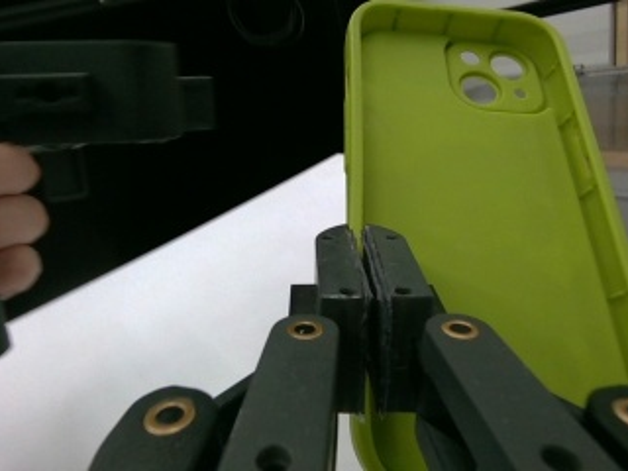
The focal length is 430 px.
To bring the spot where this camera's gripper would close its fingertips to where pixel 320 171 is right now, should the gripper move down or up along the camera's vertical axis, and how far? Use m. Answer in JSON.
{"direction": "up", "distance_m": 0.100}

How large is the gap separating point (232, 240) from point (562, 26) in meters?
1.251

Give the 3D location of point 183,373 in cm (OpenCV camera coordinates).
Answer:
(-8.8, 9.4, 28.8)

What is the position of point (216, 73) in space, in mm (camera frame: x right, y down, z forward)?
(-277, -463, 1219)

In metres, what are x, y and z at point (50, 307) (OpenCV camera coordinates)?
(-0.279, 0.076, 0.450)

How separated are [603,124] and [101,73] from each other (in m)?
0.342

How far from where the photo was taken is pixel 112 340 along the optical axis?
35.4cm

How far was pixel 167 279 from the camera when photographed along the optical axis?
43.3 centimetres

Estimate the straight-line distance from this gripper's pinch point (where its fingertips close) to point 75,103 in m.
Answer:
0.083

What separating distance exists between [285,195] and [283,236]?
0.131 metres

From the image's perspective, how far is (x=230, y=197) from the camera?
1.314 m

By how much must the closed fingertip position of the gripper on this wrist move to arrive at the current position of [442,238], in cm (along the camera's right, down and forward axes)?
(2.8, -0.8, 1.4)

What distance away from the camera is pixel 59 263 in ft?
3.604

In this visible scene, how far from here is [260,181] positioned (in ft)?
4.469

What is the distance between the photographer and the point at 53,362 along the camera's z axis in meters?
0.349

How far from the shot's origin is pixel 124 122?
0.365 feet

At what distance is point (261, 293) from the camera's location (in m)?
0.357

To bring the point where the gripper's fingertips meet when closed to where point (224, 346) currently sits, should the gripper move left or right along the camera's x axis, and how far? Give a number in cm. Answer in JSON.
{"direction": "left", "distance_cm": 7.4}

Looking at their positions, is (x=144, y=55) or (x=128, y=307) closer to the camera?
(x=144, y=55)

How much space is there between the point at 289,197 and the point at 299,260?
0.586 feet

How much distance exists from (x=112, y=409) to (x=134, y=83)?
0.241m

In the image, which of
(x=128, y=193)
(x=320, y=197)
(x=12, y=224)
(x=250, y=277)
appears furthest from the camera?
(x=128, y=193)

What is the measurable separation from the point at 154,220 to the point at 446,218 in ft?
3.852

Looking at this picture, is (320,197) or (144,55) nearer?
(144,55)

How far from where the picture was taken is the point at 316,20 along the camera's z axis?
4.523 ft

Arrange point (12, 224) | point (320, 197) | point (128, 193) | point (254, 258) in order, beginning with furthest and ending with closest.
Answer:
point (128, 193), point (320, 197), point (254, 258), point (12, 224)
